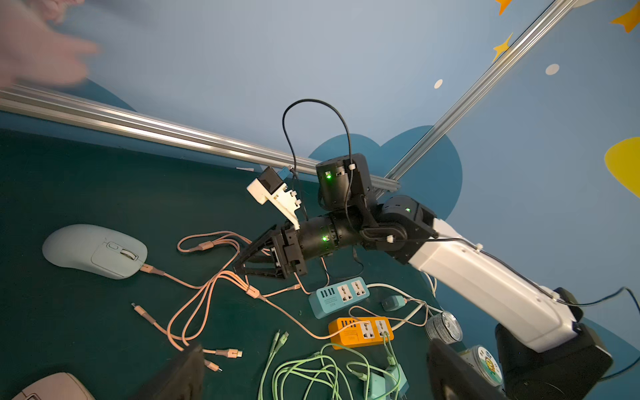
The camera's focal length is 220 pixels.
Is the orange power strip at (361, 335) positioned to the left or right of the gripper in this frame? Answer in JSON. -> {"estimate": "right"}
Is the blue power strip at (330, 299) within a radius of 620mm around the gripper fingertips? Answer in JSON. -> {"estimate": true}
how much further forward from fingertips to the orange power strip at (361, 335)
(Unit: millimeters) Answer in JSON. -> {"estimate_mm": 238}
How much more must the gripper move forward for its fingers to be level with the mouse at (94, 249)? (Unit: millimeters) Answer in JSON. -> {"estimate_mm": 179}
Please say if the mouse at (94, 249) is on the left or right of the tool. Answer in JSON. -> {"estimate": "left"}
